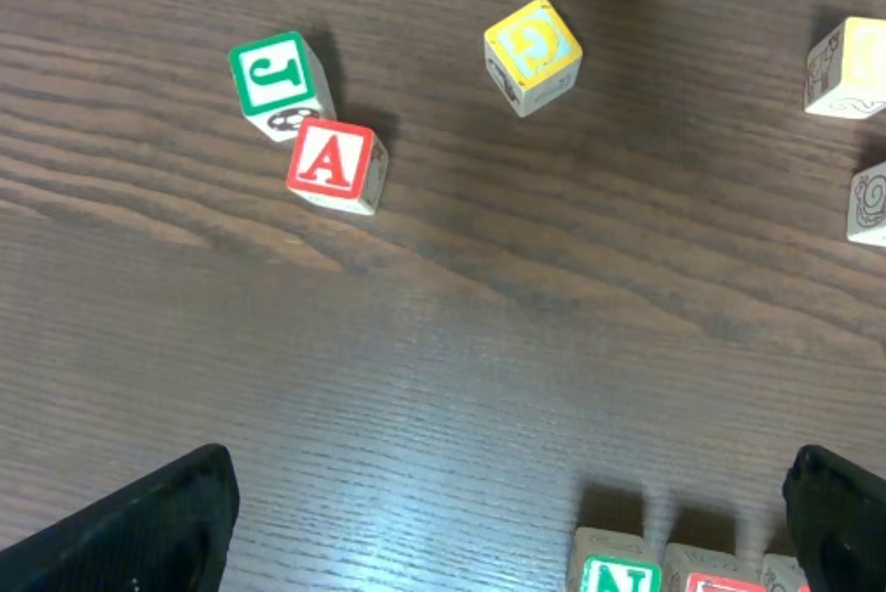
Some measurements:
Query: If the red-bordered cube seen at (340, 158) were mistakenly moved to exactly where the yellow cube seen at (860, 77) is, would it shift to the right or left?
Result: right
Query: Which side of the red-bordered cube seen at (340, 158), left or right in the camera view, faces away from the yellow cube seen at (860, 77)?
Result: left
